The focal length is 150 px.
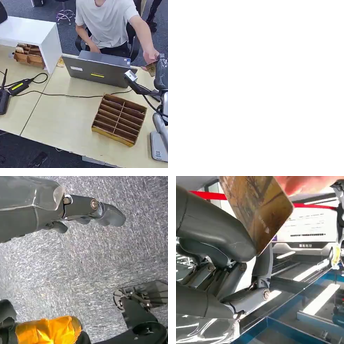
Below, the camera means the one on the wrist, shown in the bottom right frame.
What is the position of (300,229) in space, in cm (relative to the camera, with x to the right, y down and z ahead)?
(186.4, -137.4, 700.7)

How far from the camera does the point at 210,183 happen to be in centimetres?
328.8

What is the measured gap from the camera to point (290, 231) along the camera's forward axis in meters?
7.372

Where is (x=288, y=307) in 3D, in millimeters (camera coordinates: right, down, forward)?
(537, 880, 2835)

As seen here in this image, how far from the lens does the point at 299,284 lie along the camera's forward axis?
3914mm

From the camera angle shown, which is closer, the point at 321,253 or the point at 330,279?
the point at 330,279

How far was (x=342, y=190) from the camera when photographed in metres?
1.449

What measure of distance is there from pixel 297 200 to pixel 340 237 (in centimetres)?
538.5

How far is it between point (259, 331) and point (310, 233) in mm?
5537

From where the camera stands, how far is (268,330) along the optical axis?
7.476 ft

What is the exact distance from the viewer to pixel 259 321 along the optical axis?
7.247 ft

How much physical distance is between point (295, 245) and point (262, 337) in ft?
18.916

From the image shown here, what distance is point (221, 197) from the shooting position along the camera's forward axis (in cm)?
112.2

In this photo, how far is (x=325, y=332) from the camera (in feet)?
7.202

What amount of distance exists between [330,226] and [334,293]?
12.859ft

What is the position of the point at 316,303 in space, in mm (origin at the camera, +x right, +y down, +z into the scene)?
(1011, 775, 2727)

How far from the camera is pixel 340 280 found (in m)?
3.993

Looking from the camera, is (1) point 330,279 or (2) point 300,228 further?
(2) point 300,228

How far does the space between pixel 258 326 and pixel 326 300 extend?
4.559 feet

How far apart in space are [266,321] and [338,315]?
1.007m
